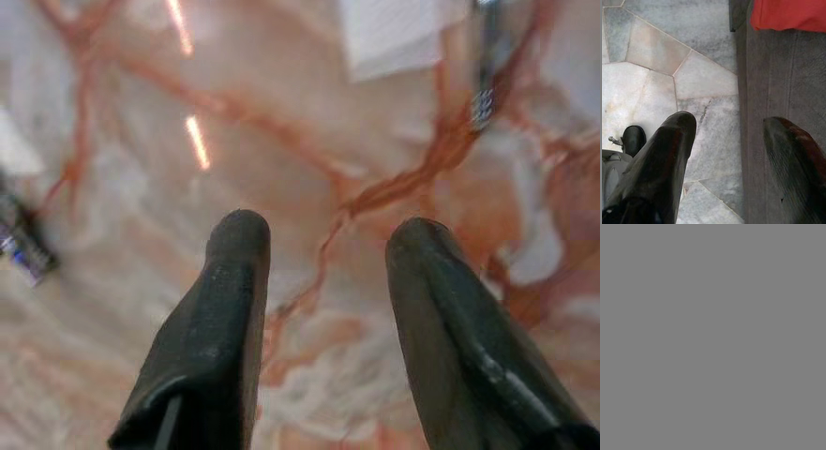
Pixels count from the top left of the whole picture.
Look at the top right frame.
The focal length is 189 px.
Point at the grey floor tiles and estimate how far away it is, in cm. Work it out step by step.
Pixel: (706, 78)
Edges: (674, 75), (732, 72)
Apparent size = sqrt((732 - 674)^2 + (75 - 72)^2) = 58 px
True size: about 21.0 cm
Depth = focal length * true size / apparent size = 189 * 21.0 / 58 = 68.4 cm
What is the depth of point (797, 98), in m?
0.287
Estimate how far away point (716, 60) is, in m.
0.679
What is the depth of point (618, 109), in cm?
61.5
